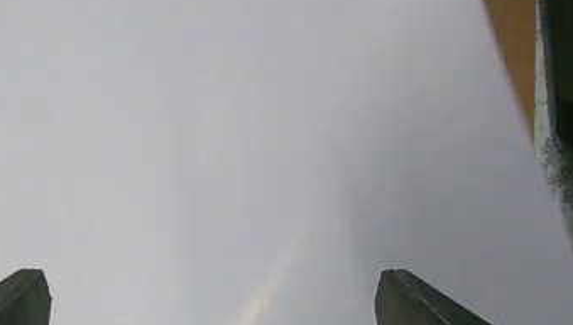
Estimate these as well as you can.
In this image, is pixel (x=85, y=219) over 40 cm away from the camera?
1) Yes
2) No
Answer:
2) No
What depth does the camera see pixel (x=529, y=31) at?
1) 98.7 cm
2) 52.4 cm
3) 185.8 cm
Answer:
2) 52.4 cm
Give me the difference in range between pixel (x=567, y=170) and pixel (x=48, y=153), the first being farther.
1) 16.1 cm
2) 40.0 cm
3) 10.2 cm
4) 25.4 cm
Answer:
4) 25.4 cm
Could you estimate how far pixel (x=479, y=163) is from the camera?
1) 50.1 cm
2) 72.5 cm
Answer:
1) 50.1 cm
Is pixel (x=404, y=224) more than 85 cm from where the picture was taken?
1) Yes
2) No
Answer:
2) No
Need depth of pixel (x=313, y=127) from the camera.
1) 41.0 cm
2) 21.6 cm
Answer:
1) 41.0 cm
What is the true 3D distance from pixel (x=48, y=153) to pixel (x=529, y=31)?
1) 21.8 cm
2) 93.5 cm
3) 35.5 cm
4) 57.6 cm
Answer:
3) 35.5 cm
